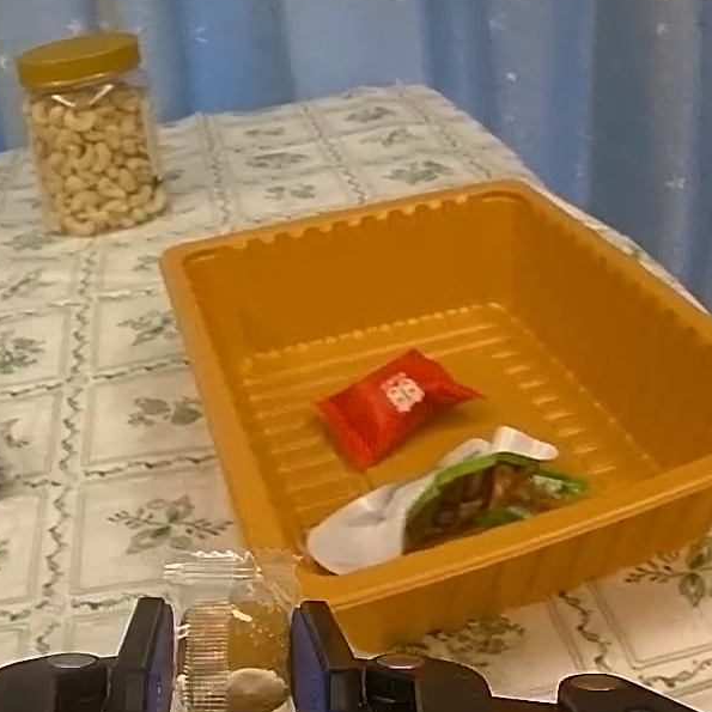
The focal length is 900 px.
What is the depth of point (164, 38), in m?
0.899
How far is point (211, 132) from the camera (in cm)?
83.4
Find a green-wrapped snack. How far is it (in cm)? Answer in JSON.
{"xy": [488, 490], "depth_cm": 34.5}
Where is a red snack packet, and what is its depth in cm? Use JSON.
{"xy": [383, 408], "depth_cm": 40.3}
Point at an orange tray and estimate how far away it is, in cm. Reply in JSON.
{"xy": [576, 344], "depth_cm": 42.7}
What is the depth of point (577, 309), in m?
0.426
